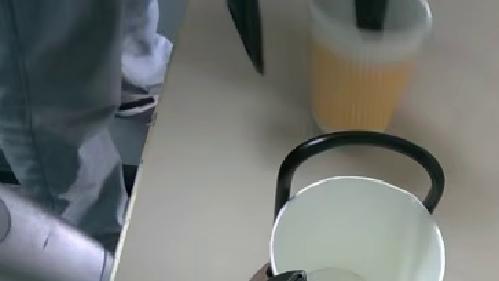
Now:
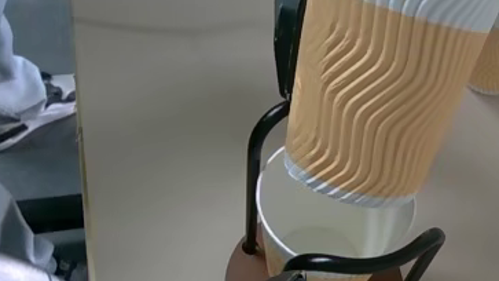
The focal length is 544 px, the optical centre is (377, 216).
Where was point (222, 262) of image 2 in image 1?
[247, 277]
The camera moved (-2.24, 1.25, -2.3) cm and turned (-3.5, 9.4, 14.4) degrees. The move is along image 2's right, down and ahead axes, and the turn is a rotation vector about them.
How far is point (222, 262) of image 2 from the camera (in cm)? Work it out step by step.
In image 1: (247, 277)
Lens distortion: small
With the camera's turn undone = (247, 277) rotated by (3.5, -9.4, -14.4) degrees = (167, 289)
Parallax in x = 167 − 222 = -55 px
Pixels from centre = 167 − 377 = -210 px
Depth = (focal length × move right − pixels from centre × move ahead) / parallax = (544 × (-2.24) − (-210) × (-2.3)) / (-55) = (-1218.56 − 483) / (-55) = -1701.56 / (-55) = 30.9 cm
